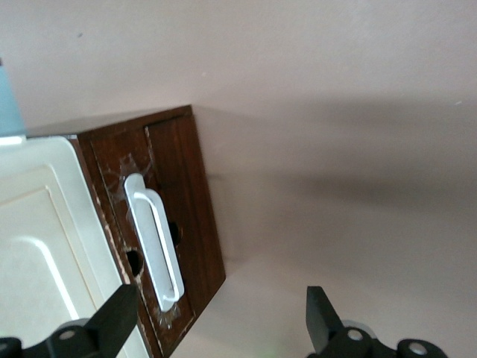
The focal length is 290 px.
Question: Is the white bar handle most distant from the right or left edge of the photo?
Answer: Right

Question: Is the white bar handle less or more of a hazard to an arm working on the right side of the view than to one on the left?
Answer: Less

